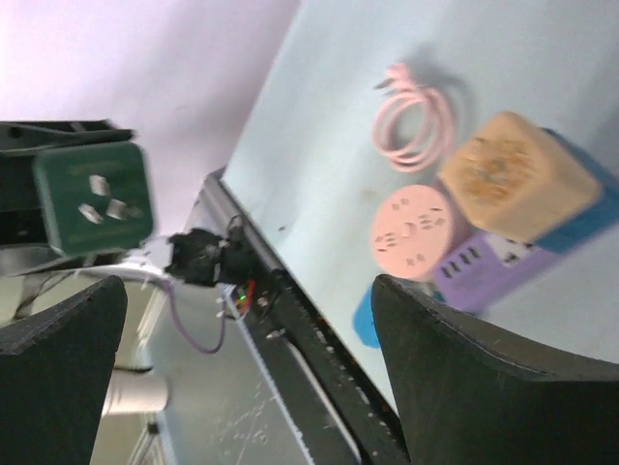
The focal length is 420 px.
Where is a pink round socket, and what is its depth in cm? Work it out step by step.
Location: (418, 223)
Edges: (384, 269), (442, 194)
Apparent size = √((442 − 384)² + (269 − 194)²) = 95 px
True size ≈ 9.9 cm
Distance from the camera = focal length × true size ÷ apparent size = 420 × 9.9 ÷ 95 = 43.8 cm
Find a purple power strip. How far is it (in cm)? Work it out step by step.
Location: (491, 265)
Edges: (475, 236), (511, 290)
Apparent size = √((511 − 475)² + (290 − 236)²) = 65 px
True size ≈ 5.4 cm
Distance from the camera = focal length × true size ÷ apparent size = 420 × 5.4 ÷ 65 = 34.9 cm
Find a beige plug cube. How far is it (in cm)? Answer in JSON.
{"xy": [520, 186], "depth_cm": 23.2}
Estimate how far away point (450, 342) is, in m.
0.090
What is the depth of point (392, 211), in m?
0.462
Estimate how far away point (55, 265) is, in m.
0.281
